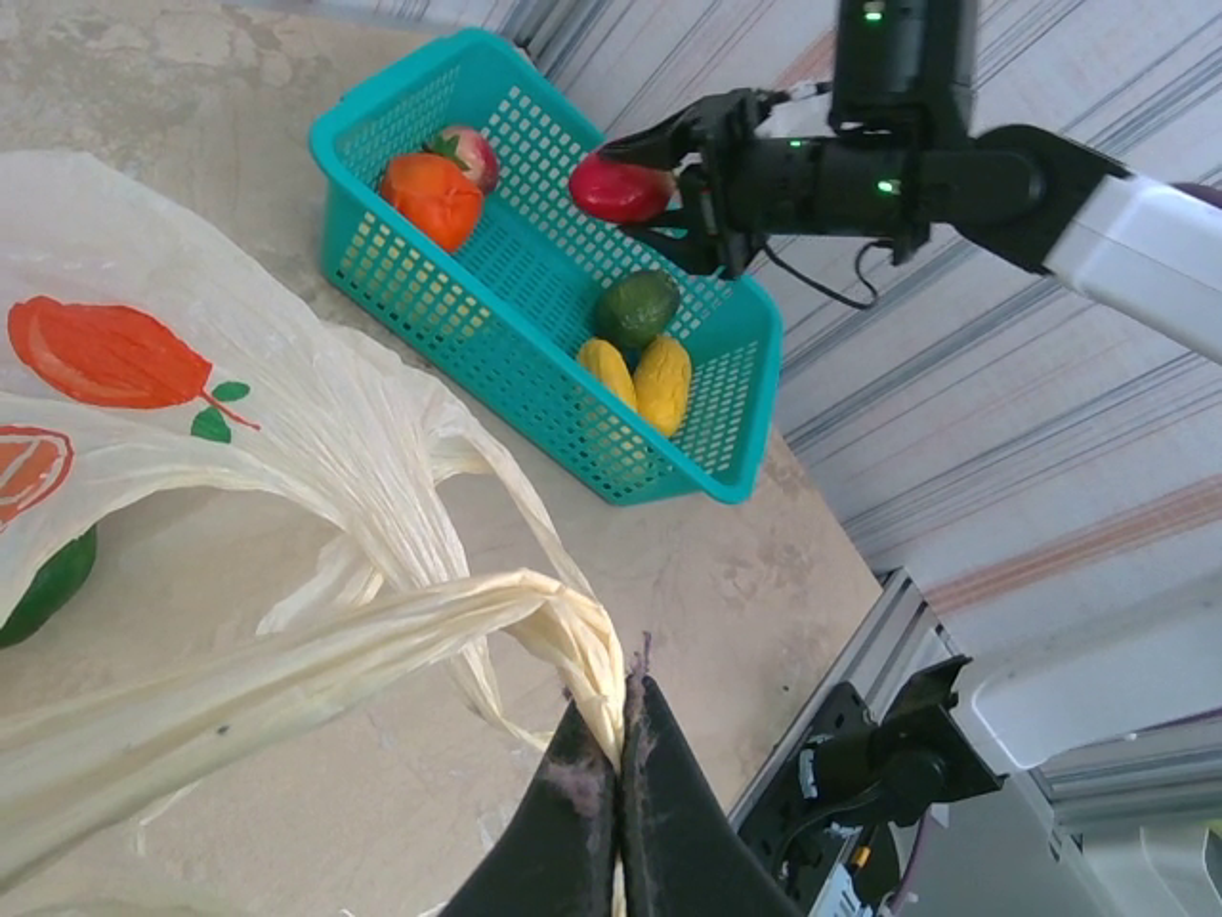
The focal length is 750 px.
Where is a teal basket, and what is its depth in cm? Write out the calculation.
Location: (459, 306)
Edges: (349, 92), (754, 486)
Span in the image = sqrt((754 - 349)**2 + (486 - 92)**2) = 565 px
Physical span ~ 35.8 cm
Depth = focal length * physical span / span in the image = 750 * 35.8 / 565 = 47.5 cm
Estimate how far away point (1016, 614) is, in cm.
75.2
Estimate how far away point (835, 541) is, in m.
0.749
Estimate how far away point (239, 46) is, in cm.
55.2
